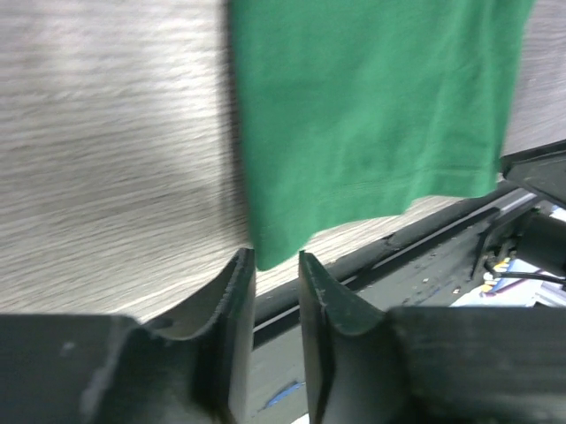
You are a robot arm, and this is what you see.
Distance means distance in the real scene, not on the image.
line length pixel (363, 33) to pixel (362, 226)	0.118 meters
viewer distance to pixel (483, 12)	0.205 meters
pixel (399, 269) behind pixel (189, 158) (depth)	0.154 meters
